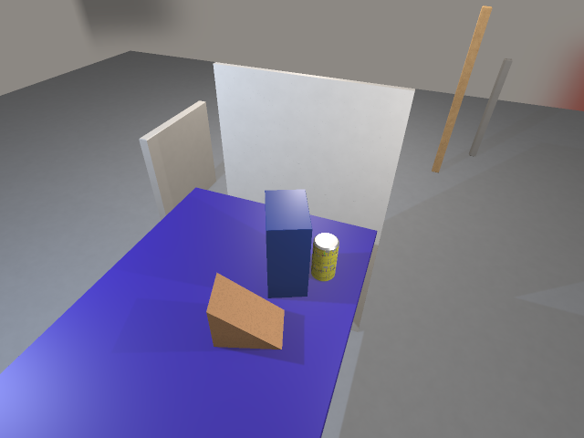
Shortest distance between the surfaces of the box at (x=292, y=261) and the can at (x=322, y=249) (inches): 0.7 inches
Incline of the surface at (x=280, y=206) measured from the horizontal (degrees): 0°
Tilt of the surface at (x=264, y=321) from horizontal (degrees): 40°
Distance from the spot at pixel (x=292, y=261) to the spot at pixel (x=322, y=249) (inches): 3.7 inches
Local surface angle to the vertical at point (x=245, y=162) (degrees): 0°
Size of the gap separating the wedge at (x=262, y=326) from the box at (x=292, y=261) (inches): 1.3 inches
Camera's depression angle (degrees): 39°
